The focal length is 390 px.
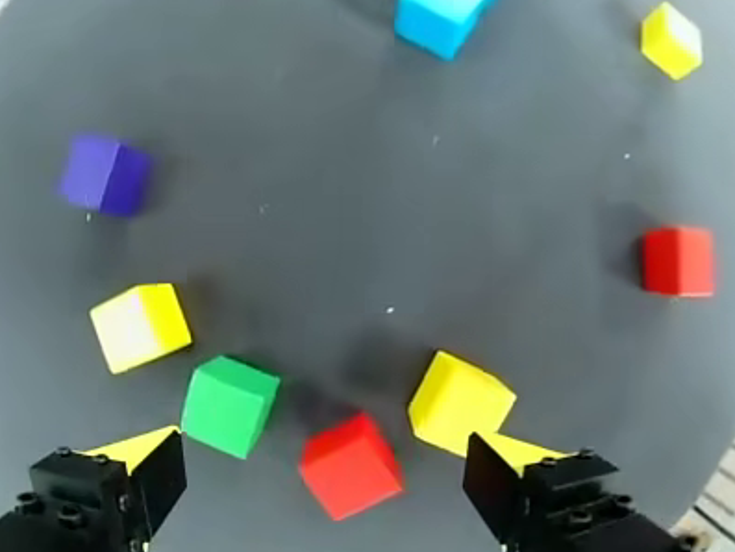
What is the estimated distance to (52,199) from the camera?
0.17 meters

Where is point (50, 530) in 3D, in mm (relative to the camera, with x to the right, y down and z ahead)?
(-56, 47, 41)

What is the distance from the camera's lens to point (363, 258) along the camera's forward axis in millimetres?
166

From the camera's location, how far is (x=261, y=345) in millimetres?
166

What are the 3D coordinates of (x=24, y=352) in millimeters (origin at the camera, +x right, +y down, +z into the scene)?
(-207, 45, 165)

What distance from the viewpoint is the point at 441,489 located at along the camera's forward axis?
6.56 inches

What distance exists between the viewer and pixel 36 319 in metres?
0.17

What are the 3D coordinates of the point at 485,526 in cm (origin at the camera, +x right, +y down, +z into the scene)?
(6.6, 12.9, 16.7)

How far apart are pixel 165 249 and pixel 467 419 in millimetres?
151

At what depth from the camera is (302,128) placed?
166mm

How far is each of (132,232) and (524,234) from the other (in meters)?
0.19

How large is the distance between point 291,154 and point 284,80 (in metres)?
0.04

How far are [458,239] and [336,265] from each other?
5.4cm

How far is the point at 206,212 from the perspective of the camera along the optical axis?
0.17 m

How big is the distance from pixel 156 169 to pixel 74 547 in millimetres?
169

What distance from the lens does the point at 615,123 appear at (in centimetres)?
16.6

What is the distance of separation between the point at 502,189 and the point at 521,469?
123mm

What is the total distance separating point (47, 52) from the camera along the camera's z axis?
6.46 inches
